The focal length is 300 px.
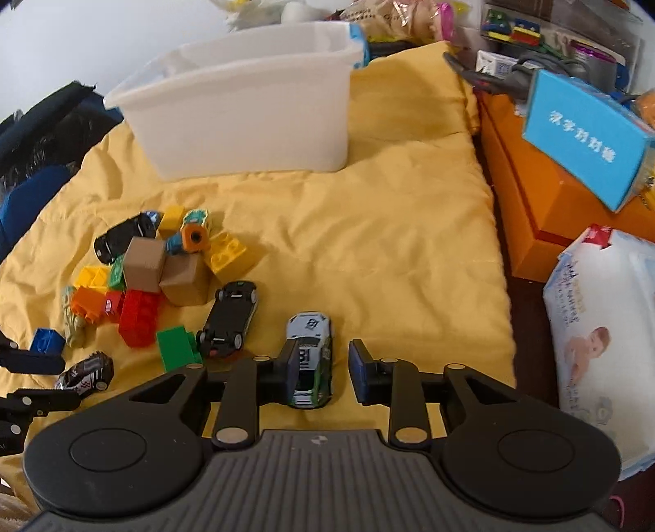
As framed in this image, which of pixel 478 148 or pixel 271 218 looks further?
pixel 478 148

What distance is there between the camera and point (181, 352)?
16.5 centimetres

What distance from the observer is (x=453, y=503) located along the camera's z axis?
38 mm

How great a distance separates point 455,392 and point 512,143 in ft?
0.923

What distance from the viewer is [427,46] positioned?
0.351 metres

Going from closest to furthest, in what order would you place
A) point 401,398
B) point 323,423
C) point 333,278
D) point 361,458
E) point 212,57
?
point 361,458 → point 401,398 → point 323,423 → point 333,278 → point 212,57

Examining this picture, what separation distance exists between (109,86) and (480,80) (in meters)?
1.238

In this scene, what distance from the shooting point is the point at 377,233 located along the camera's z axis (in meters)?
0.247

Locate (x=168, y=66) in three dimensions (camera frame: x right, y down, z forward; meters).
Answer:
(-0.219, -0.292, 0.310)

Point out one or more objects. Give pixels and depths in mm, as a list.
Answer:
- green-and-white toy car [312, 352]: 166 mm
- orange box [553, 204]: 167 mm

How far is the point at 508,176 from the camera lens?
255 millimetres

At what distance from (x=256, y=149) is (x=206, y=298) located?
6.65 inches

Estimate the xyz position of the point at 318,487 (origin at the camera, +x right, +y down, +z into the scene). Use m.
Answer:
(-0.001, 0.036, 0.043)

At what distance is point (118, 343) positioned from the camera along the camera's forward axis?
0.651 ft

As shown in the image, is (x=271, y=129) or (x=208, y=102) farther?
(x=271, y=129)

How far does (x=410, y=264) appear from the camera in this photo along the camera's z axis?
0.741 ft

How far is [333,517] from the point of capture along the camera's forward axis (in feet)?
0.119

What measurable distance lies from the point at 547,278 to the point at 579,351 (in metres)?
0.091
